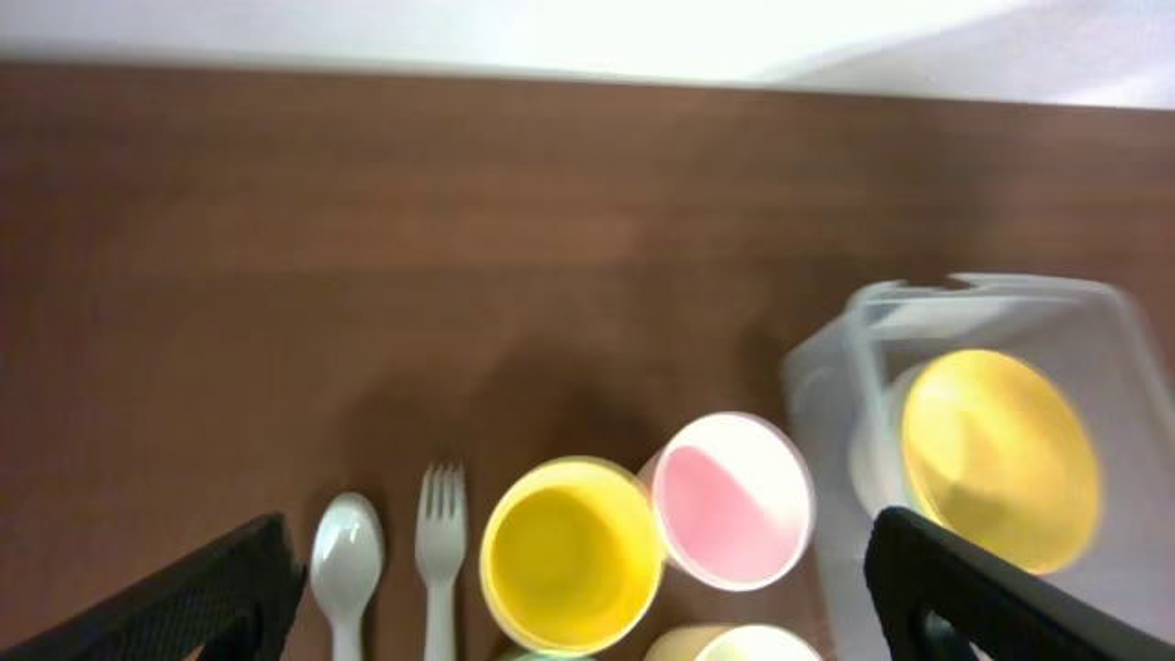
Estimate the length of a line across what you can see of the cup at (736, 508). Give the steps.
Physical span ≈ 7.8 cm
Edges: (704, 416), (763, 586)
Span in the image = √((763 - 704)² + (586 - 416)²) = 180 px
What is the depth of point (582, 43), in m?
0.414
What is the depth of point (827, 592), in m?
0.346
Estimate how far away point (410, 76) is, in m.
0.408
